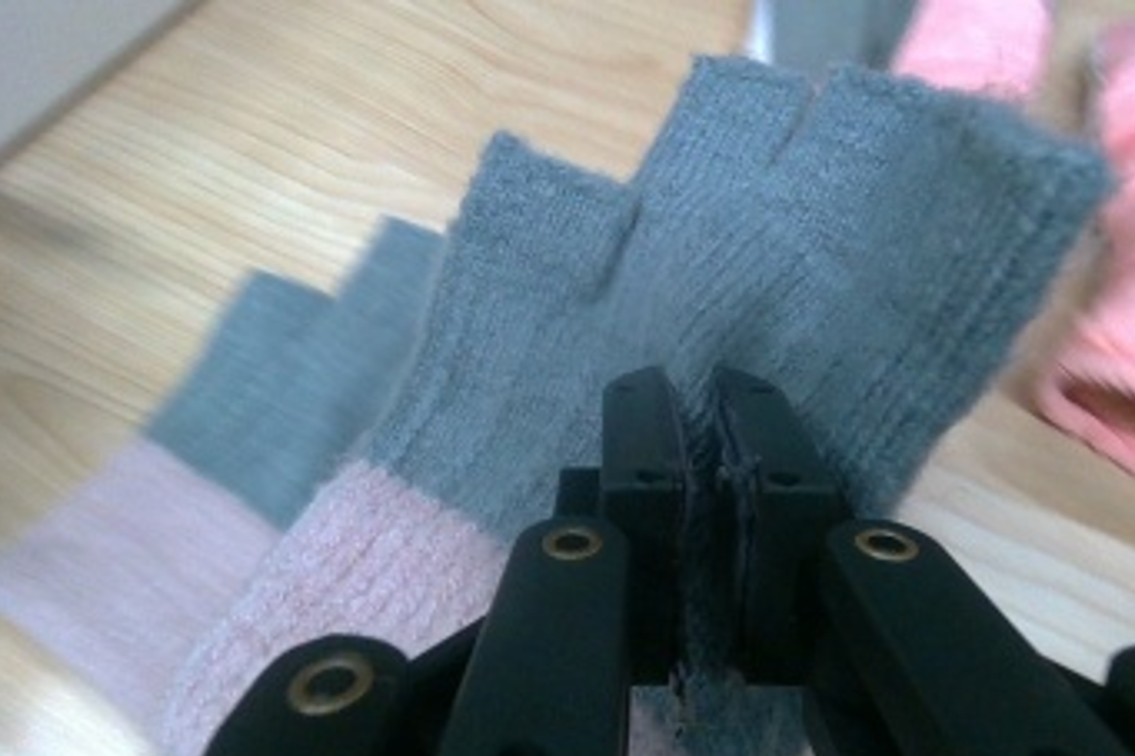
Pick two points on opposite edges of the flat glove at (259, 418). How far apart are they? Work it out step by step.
Actual span ≈ 15.8 cm
Edge pixels: (63, 659), (414, 228)
Span in the image = sqrt((414 - 63)^2 + (659 - 228)^2) = 556 px
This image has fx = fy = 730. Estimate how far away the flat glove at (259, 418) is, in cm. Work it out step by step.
Depth = focal length * actual span / span in the image = 730 * 15.8 / 556 = 20.7 cm
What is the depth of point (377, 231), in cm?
25.1
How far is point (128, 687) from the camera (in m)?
0.19
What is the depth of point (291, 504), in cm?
19.4
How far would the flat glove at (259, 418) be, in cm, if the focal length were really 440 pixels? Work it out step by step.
Depth = focal length * actual span / span in the image = 440 * 15.8 / 556 = 12.5 cm
